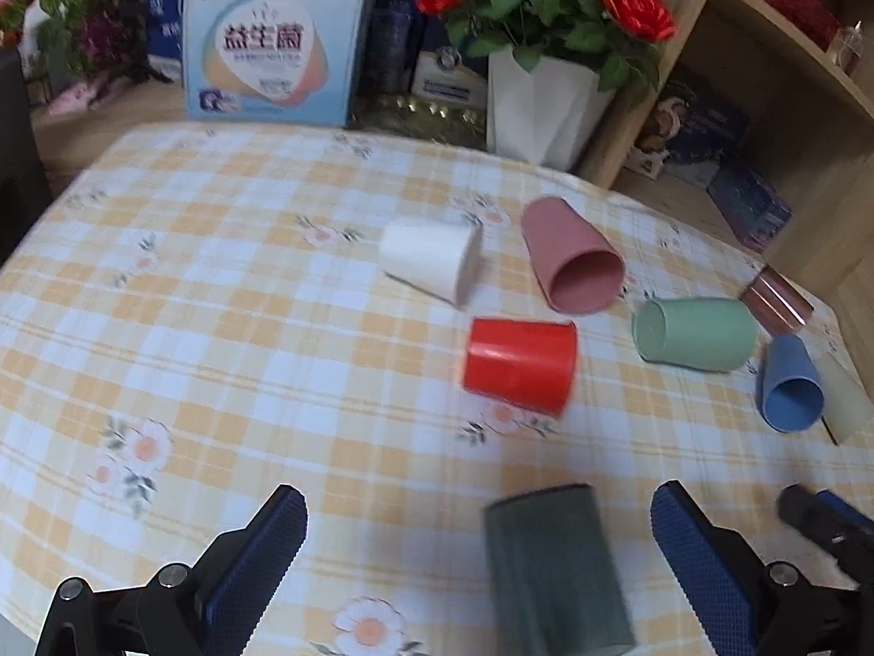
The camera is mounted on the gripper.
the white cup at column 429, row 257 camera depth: 29 centimetres
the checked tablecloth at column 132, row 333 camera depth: 24 centimetres
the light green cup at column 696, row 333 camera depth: 33 centimetres
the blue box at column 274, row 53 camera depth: 41 centimetres
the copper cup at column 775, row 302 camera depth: 44 centimetres
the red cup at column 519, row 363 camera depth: 26 centimetres
